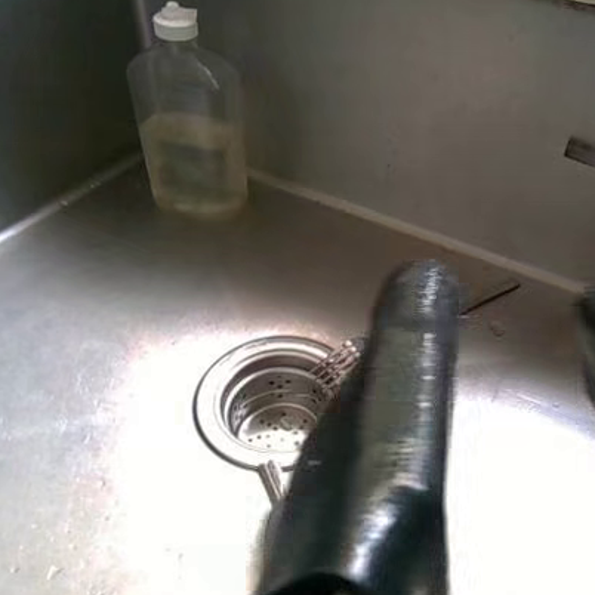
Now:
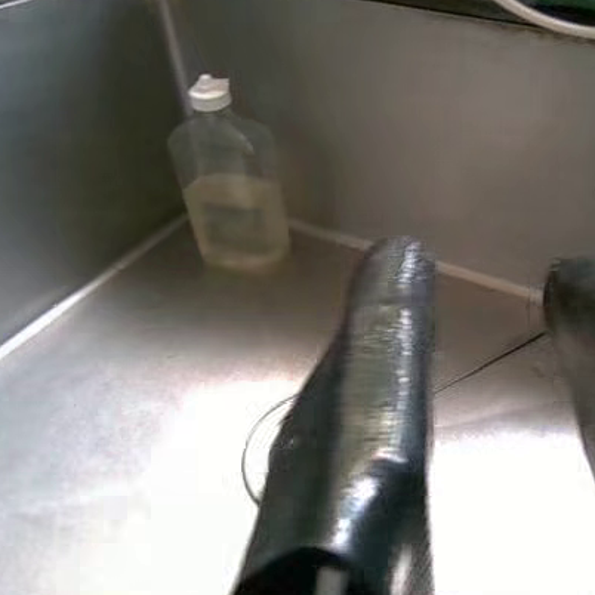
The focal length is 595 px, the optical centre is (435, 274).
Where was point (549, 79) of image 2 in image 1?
[527, 39]
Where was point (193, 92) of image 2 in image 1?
[157, 19]
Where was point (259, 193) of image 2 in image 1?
[221, 136]
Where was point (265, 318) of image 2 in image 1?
[220, 265]
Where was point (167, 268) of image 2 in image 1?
[116, 208]
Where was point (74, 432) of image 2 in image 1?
[11, 368]
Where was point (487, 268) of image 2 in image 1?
[448, 229]
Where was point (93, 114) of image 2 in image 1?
[44, 34]
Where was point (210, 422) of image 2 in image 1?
[161, 364]
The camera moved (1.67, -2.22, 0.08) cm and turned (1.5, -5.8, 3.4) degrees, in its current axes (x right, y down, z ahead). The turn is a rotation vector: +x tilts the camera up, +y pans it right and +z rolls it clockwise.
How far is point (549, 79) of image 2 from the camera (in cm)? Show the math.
Same point in image 1: (527, 39)
Lens distortion: small
With the camera's turn undone = (527, 39) rotated by (-1.5, 5.8, -3.4) degrees = (575, 46)
Parallax in y = 46 - 79 = -33 px
Pixels from centre = 46 - 274 = -228 px
Depth = (focal length × move down - pixels from centre × move ahead) / parallax = (595 × (-2.22) - (-228) × 0.08) / (-33) = (-1320.9 - (-18.24)) / (-33) = -1302.66 / (-33) = 39.5 cm
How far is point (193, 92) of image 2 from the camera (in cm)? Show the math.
Same point in image 1: (157, 19)
Lens distortion: small
With the camera's turn undone = (157, 19) rotated by (-1.5, 5.8, -3.4) degrees = (216, 62)
Parallax in y = 62 - 92 = -30 px
Pixels from centre = 62 - 274 = -212 px
Depth = (focal length × move down - pixels from centre × move ahead) / parallax = (595 × (-2.22) - (-212) × 0.08) / (-30) = (-1320.9 - (-16.96)) / (-30) = -1303.94 / (-30) = 43.5 cm
